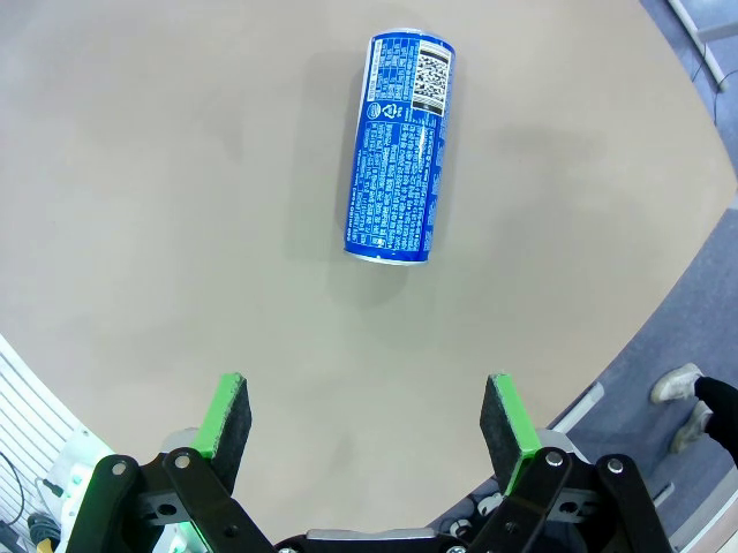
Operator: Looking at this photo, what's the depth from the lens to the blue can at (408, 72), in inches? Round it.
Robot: 8 in.
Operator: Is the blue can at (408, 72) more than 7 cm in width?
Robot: No.
